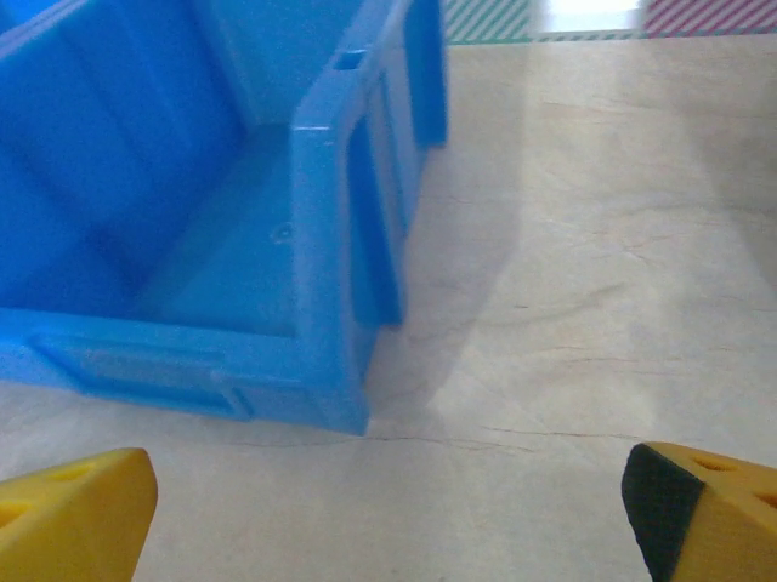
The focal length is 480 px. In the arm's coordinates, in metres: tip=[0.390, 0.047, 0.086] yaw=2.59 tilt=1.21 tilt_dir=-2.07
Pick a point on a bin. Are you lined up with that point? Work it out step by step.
Bin: at (211, 158)
Spot straight below the gripper: (419, 566)
Error right in the picture ~ -0.117 m
Error up in the picture ~ 0.224 m
Picture right, in the arm's axes = (cos(yaw), sin(yaw)) = (cos(2.59), sin(2.59)) = (-0.852, 0.524)
Picture up, in the arm's axes = (-sin(yaw), cos(yaw)) = (-0.524, -0.852)
Move = error right * picture right + error up * picture up = -0.117 * (-0.852, 0.524) + 0.224 * (-0.524, -0.852) = (-0.018, -0.252) m
Goal = tip + move = (0.390, 0.047) + (-0.018, -0.252) = (0.372, -0.205) m
Length of the move = sqrt((-0.018)**2 + (-0.252)**2) = 0.253 m
Lined up (within 0.02 m)? 0.253 >= 0.02, so no
